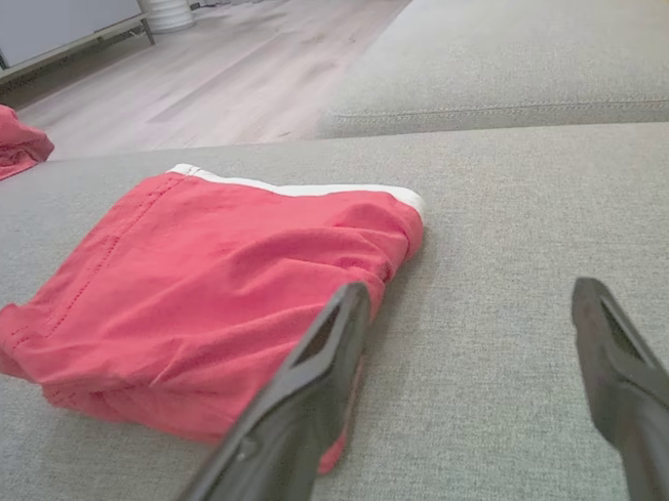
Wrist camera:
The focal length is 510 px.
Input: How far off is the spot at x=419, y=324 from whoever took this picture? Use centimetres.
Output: 23.7 centimetres
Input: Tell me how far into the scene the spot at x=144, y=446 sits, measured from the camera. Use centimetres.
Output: 23.1 centimetres
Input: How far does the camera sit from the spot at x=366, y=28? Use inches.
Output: 102.2 inches
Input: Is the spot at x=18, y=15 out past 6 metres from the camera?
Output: No
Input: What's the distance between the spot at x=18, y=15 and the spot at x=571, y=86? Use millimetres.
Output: 2492 millimetres
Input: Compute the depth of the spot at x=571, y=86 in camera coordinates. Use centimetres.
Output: 54.5 centimetres
